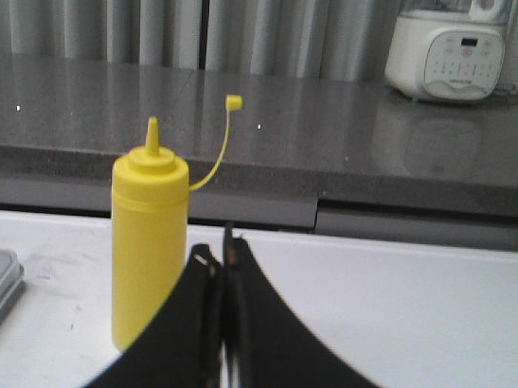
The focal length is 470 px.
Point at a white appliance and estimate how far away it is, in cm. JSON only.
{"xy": [447, 47], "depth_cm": 92.3}
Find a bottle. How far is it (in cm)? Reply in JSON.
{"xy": [151, 177], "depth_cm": 35.6}
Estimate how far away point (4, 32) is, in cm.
120.1
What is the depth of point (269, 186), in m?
0.604
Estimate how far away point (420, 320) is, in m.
0.475
